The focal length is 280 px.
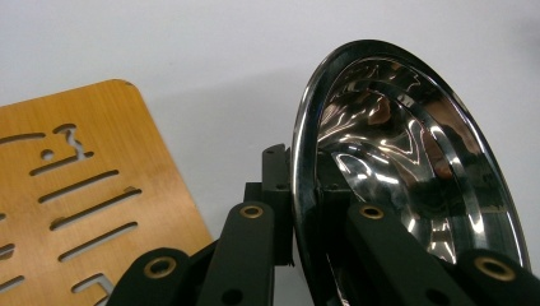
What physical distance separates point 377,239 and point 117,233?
4.90 inches

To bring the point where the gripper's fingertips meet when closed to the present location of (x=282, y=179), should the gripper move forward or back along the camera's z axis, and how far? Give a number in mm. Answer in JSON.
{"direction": "back", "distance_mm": 27}

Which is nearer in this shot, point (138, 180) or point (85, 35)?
point (138, 180)

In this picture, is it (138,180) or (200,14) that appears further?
(200,14)

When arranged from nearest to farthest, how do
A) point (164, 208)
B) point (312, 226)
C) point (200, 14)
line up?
1. point (312, 226)
2. point (164, 208)
3. point (200, 14)

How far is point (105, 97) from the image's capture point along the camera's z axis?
0.532 feet

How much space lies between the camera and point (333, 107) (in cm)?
15.1

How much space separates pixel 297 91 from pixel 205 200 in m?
0.108

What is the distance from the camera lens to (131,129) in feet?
0.521

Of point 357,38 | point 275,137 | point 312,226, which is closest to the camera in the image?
point 312,226

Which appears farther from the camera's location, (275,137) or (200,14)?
(200,14)

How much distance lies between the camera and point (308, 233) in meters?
0.076

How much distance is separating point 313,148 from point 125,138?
119 mm

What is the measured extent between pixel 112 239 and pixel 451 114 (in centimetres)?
19.6

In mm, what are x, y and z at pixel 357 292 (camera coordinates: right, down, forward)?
(21, 34, 68)

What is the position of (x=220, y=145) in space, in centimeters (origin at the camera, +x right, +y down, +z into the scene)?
(-3.1, -0.5, 17.5)

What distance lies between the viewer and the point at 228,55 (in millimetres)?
207

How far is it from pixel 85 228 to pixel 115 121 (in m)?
0.060

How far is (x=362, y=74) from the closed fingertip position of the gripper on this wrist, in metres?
0.066

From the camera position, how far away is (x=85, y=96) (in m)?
0.159

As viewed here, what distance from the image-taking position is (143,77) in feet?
0.590

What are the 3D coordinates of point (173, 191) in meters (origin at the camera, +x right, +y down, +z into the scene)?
(-0.053, 0.021, 0.151)

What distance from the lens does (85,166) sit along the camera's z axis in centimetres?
14.4

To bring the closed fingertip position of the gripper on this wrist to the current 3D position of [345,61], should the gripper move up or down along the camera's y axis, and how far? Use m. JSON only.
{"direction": "up", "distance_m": 0.043}

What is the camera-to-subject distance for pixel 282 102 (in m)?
0.203

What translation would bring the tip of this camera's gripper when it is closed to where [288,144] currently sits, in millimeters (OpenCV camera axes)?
(3, -13, 76)

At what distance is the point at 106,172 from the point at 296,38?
0.581 feet
